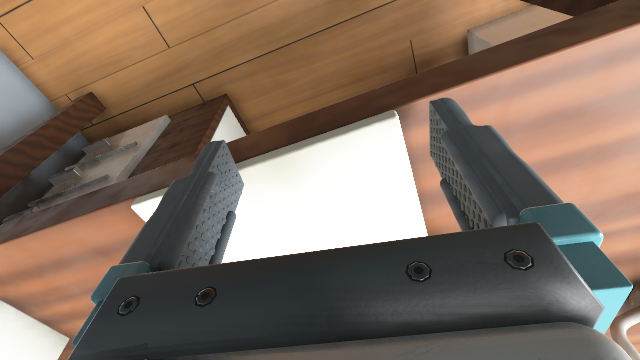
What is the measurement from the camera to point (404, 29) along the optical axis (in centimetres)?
86.1

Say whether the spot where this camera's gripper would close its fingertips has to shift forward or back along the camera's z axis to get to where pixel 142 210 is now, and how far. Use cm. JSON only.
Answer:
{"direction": "forward", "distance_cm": 5.7}

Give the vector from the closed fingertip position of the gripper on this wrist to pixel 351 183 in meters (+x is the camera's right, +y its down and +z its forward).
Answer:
(0.016, 0.018, 0.047)

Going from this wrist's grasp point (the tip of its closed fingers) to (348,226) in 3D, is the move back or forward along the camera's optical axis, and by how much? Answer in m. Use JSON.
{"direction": "forward", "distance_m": 0.071}

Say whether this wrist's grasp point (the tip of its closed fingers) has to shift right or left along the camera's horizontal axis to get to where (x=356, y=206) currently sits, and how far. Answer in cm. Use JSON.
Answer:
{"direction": "right", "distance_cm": 2.1}

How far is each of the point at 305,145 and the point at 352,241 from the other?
0.088 meters

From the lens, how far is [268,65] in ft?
2.988

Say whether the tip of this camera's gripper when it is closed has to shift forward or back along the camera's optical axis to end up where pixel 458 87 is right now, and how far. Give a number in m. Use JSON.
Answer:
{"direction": "forward", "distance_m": 0.021}

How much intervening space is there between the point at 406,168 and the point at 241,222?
0.116 meters

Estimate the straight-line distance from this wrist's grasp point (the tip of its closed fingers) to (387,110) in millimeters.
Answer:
51

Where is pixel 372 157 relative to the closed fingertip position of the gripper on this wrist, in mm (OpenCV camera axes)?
(27, 3, 36)

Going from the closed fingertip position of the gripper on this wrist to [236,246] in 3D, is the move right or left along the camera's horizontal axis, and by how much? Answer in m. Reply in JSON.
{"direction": "left", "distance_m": 0.066}

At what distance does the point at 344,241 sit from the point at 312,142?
8.6cm

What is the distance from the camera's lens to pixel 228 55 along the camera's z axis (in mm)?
891

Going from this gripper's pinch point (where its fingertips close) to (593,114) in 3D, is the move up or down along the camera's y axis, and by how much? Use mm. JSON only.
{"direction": "up", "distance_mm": 22}

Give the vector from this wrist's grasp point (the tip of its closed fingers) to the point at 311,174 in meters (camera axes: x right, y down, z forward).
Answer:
(-0.009, 0.013, 0.042)

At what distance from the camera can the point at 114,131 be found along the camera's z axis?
1.027 meters

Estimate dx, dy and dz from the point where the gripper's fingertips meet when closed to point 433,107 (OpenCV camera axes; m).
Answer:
(0.044, -0.014, -0.020)

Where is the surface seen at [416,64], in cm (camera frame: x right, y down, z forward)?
(28.1, -33.6, 92.0)

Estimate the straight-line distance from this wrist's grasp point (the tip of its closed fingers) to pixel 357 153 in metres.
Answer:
0.038
